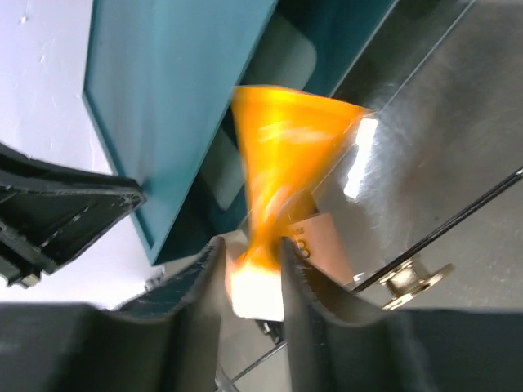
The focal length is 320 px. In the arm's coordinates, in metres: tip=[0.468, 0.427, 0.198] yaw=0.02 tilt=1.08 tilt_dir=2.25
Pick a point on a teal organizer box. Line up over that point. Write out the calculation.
Teal organizer box: at (164, 98)
Spot straight below the gripper: (412, 210)
Gap right in the image ~ -0.107 m
Gap up in the image ~ 0.083 m
Image right, in the arm's axes = (cos(yaw), sin(yaw)) = (cos(0.02), sin(0.02)) = (1.000, 0.020)
Image up, in the arm's axes = (-sin(yaw), cos(yaw)) = (-0.020, 1.000)
Move = gap right * image right + gap up * image up = -0.107 * (1.000, 0.020) + 0.083 * (-0.020, 1.000) = (-0.109, 0.081) m
Goal = tip + move = (0.468, 0.427) + (-0.109, 0.081) = (0.359, 0.508) m
Distance to move = sqrt((-0.109)**2 + 0.081**2) = 0.136 m
Lined up before the move (within 0.02 m)? 0.136 >= 0.02, so no
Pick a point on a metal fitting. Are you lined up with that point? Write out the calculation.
Metal fitting: at (412, 278)
Spot straight below the gripper: (412, 210)
Gap right in the image ~ 0.052 m
Gap up in the image ~ -0.015 m
Image right, in the arm's axes = (cos(yaw), sin(yaw)) = (cos(0.02), sin(0.02)) = (1.000, 0.020)
Image up, in the arm's axes = (-sin(yaw), cos(yaw)) = (-0.020, 1.000)
Move = gap right * image right + gap up * image up = 0.052 * (1.000, 0.020) + (-0.015) * (-0.020, 1.000) = (0.052, -0.014) m
Goal = tip + move = (0.468, 0.427) + (0.052, -0.014) = (0.520, 0.413) m
Distance to move = sqrt(0.052**2 + (-0.014)**2) = 0.054 m
Lined up (within 0.02 m)? 0.054 >= 0.02, so no
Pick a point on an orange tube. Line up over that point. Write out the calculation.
Orange tube: at (285, 156)
Spot straight below the gripper: (412, 210)
Gap right in the image ~ 0.019 m (measured in the arm's xy plane; from this camera angle, the point appears left of the landing spot)
Gap up in the image ~ 0.040 m
Image right, in the arm's axes = (cos(yaw), sin(yaw)) = (cos(0.02), sin(0.02)) = (1.000, 0.020)
Image up, in the arm's axes = (-sin(yaw), cos(yaw)) = (-0.020, 1.000)
Move = gap right * image right + gap up * image up = 0.019 * (1.000, 0.020) + 0.040 * (-0.020, 1.000) = (0.018, 0.040) m
Goal = tip + move = (0.468, 0.427) + (0.018, 0.040) = (0.486, 0.467) m
Distance to move = sqrt(0.018**2 + 0.040**2) = 0.044 m
Lined up before the move (within 0.02 m)? 0.044 >= 0.02, so no
